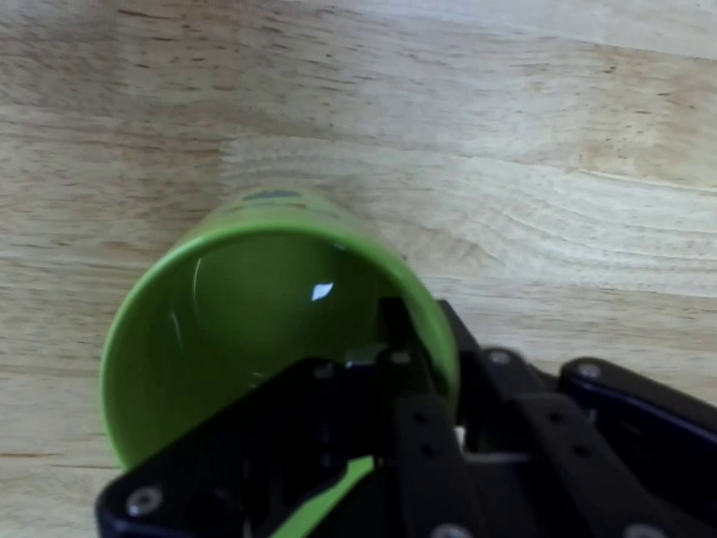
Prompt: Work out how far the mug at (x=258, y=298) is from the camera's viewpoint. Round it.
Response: 22 cm

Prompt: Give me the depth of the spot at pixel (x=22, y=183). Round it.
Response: 21 cm

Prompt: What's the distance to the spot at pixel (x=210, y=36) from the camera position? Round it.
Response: 21 cm

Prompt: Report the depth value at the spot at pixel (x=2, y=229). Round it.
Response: 21 cm

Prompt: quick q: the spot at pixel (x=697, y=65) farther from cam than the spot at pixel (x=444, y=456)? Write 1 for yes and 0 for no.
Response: 1

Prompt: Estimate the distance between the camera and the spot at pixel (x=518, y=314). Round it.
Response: 25 cm

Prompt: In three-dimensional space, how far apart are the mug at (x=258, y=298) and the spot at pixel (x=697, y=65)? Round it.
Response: 21 cm

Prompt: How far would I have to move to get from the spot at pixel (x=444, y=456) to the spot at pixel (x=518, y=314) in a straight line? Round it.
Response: 17 cm

